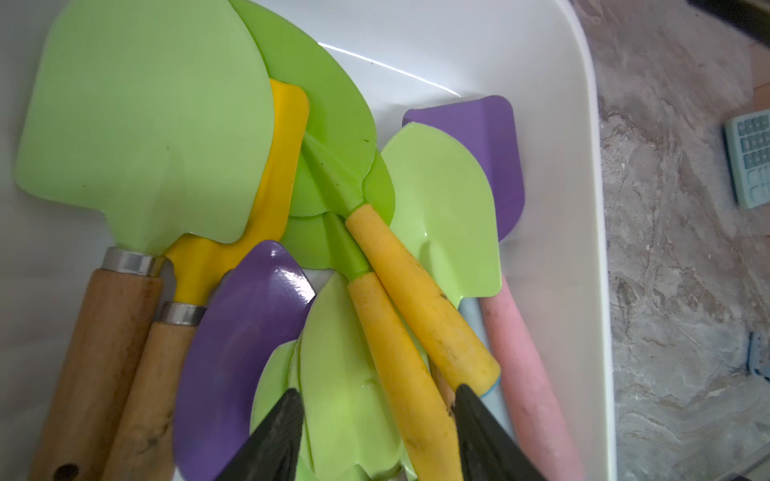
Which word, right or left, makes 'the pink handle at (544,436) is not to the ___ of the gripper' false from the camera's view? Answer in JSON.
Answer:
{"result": "right"}
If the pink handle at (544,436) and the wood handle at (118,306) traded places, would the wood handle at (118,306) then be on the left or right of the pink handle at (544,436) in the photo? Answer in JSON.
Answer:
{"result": "right"}
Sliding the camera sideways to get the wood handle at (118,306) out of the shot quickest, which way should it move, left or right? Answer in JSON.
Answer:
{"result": "right"}
